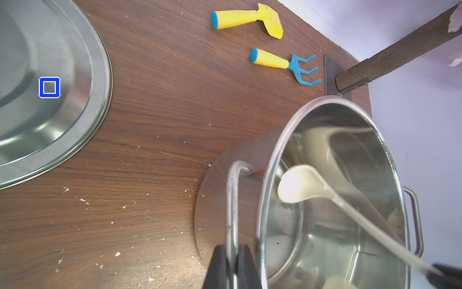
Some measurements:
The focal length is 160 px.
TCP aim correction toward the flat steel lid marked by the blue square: 22 centimeters to the left, then 7 centimeters up
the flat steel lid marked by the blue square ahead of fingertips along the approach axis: 15 centimeters
